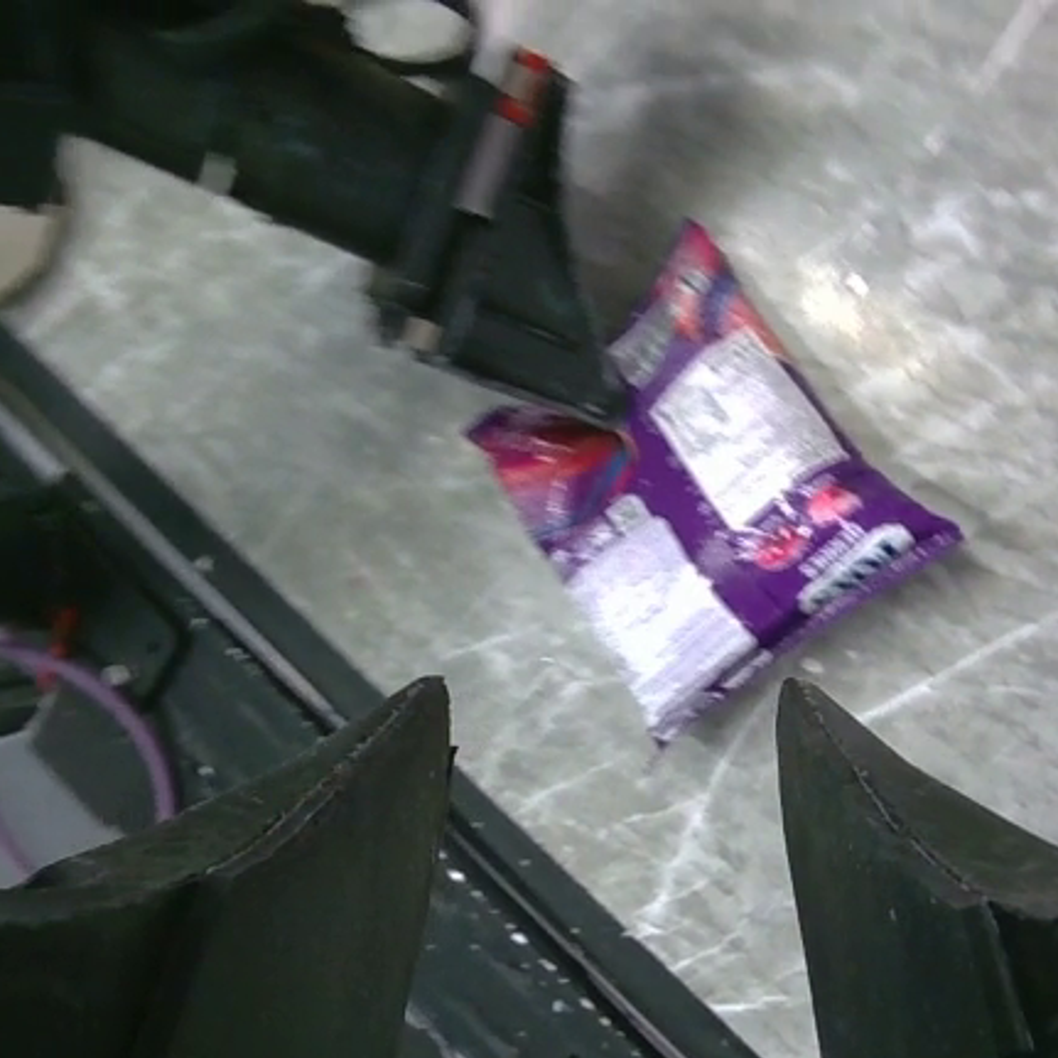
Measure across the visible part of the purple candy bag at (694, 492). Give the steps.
Real size ≈ 11.5 cm
Edge pixels: (572, 597), (811, 393)
Apparent size = √((811 - 572)² + (597 - 393)²) = 314 px
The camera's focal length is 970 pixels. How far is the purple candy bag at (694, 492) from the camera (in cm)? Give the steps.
Distance = focal length × real size / apparent size = 970 × 11.5 / 314 = 35.5 cm
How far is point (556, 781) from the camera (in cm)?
40.3
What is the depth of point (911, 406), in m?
0.350
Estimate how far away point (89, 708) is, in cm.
47.9
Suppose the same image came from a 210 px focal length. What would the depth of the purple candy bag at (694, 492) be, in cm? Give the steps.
Distance = focal length × real size / apparent size = 210 × 11.5 / 314 = 7.7 cm
